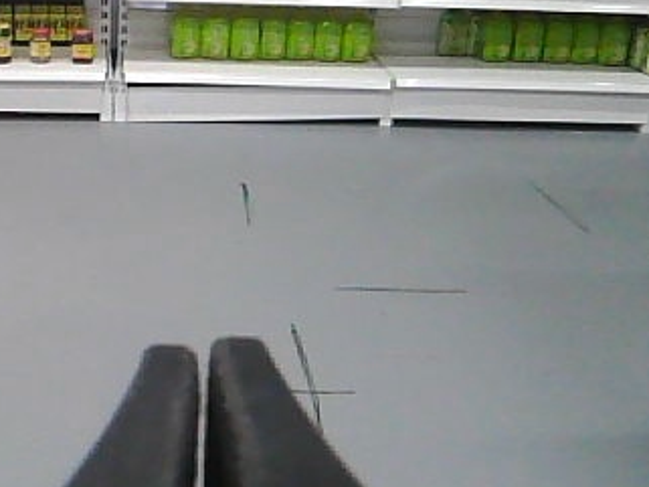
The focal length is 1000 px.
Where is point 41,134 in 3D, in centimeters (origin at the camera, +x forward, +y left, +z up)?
(291.8, 84.5, 32.4)

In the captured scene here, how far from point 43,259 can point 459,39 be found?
1907 millimetres

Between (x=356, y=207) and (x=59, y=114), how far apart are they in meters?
1.009

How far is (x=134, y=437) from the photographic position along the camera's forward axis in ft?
0.316

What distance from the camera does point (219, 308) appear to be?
7.322ft

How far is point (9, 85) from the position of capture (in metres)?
2.988

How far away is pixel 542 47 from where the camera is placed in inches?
139.27

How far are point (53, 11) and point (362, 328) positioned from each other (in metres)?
1.648

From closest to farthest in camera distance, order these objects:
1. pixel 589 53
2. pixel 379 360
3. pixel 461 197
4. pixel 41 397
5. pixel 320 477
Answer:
pixel 320 477
pixel 41 397
pixel 379 360
pixel 461 197
pixel 589 53

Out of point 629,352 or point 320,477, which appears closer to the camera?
point 320,477

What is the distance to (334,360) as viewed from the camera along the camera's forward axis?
2.077 meters

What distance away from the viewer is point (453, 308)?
2349 mm

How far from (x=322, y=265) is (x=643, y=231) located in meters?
0.824

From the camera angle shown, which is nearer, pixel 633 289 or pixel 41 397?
pixel 41 397

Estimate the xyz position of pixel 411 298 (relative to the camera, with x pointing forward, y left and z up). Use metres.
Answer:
(2.381, -0.198, -0.125)

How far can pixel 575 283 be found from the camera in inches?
100.53

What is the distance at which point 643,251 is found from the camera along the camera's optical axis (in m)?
2.528

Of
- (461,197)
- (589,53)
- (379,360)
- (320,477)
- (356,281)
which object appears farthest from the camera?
(589,53)

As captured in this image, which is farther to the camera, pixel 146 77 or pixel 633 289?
pixel 146 77

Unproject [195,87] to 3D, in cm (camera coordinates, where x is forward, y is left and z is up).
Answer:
(311.3, 40.5, 49.0)

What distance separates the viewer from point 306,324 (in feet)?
7.283

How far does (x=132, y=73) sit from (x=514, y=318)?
145.8 cm

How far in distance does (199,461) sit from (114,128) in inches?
118.85
